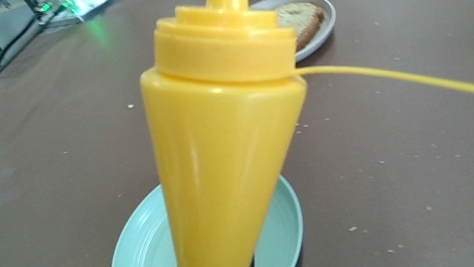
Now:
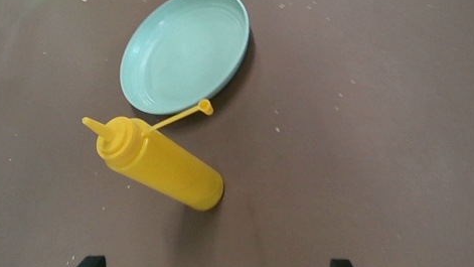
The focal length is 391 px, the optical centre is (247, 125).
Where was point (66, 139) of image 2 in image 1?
out of view
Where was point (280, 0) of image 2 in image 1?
[353, 216]
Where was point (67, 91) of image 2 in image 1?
[64, 216]
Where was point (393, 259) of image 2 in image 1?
out of view
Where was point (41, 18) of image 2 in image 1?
[83, 108]
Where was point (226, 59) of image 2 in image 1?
out of view
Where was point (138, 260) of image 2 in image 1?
out of view
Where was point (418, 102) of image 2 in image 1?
out of view
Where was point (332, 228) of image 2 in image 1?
out of view
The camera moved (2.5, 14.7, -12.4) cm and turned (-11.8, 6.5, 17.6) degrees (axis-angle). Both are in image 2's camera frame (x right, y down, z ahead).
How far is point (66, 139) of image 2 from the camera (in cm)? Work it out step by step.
Same point in image 1: out of view, so can't triangulate
Depth by eye: about 57.3 cm
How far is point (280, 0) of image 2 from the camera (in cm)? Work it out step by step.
Same point in image 1: (353, 216)
Lens distortion: small
With the camera's turn undone = (353, 216) rotated by (11.8, -6.5, -17.6) degrees = (315, 106)
Shift in y = 106 - 0 = 106 px
Pixels from centre = 106 - 125 = -19 px
Depth = (focal length * move down - pixels from centre * move ahead) / shift = (391 * 14.7 - (-19) * (-12.4)) / 106 = (5747.7 - 235.6) / 106 = 5512.1 / 106 = 52.0 cm
